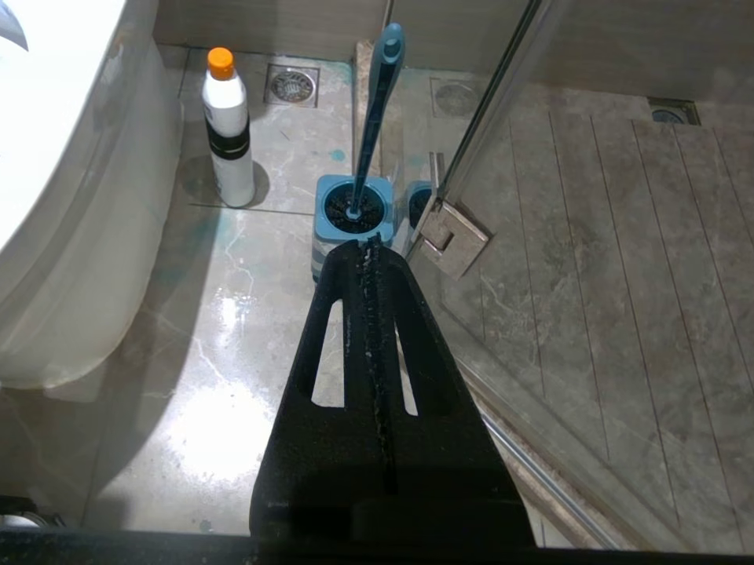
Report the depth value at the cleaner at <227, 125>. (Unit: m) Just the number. 0.673
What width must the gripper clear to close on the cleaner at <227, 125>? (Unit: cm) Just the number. 5.8
